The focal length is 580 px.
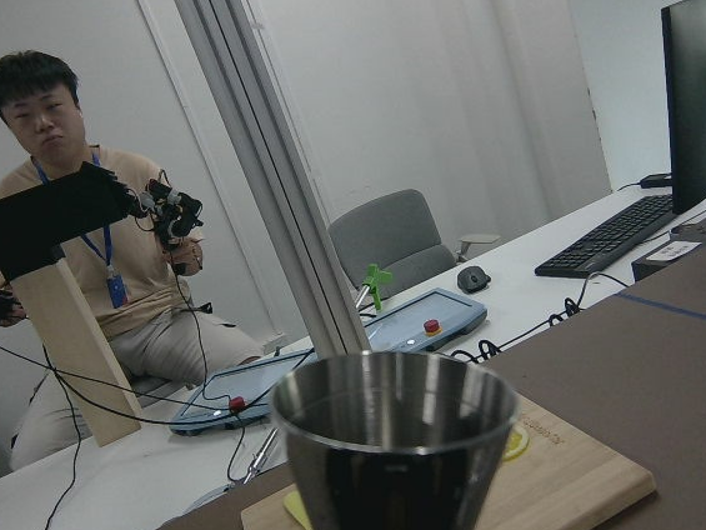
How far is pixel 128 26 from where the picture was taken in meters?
2.314

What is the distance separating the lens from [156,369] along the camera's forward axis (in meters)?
1.567

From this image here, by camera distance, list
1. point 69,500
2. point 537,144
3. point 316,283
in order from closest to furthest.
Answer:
point 316,283 → point 69,500 → point 537,144

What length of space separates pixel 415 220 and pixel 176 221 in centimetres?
115.9

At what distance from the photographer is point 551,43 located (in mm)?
2331

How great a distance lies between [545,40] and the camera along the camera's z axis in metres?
2.347

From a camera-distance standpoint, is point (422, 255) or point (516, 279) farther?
point (422, 255)

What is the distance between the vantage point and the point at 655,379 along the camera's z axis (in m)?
0.614

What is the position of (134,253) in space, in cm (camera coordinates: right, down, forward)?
(-61.7, -3.3, 163.1)

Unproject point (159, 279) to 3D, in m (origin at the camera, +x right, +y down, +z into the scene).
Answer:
(-0.562, 0.042, 1.677)

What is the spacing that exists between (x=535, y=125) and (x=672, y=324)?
2.025m

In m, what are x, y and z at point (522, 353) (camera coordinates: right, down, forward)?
(0.223, 0.116, 0.763)

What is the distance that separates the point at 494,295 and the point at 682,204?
1.374ft

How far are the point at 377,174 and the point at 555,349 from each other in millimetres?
2103

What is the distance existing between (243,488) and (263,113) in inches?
17.09

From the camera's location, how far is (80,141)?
5.019 feet

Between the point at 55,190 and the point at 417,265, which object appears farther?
the point at 417,265

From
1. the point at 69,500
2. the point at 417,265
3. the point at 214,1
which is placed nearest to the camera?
the point at 214,1

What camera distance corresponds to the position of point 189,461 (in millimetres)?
1019

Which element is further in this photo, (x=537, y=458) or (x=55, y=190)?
(x=55, y=190)

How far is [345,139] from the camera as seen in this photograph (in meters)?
2.691

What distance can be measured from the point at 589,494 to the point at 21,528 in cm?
97.6

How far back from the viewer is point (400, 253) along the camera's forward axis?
220.8 cm
